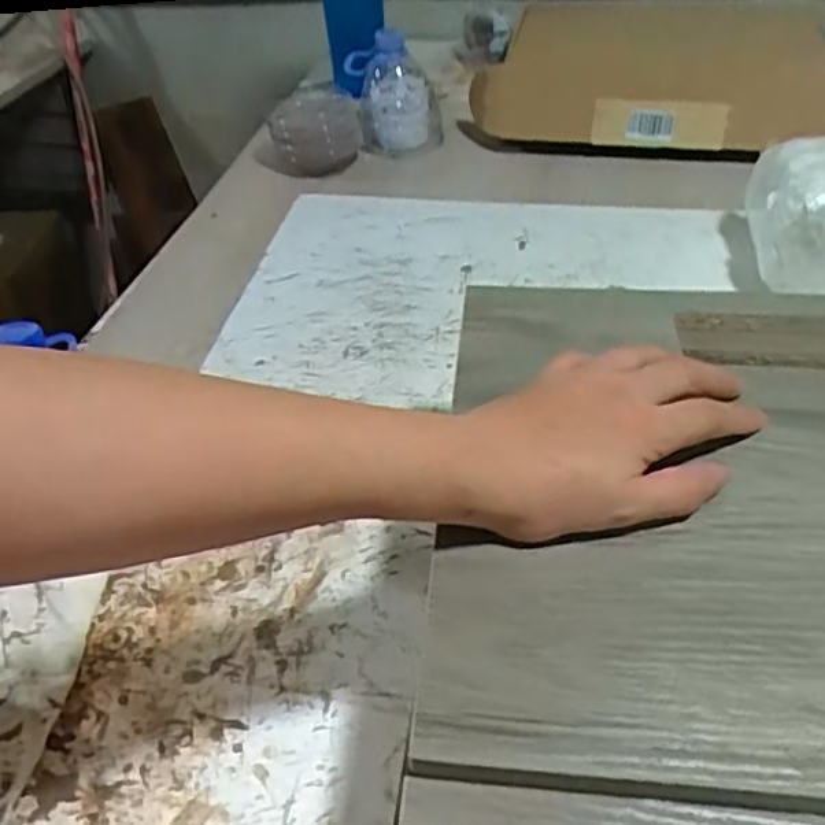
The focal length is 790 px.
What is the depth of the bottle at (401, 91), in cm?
83.7
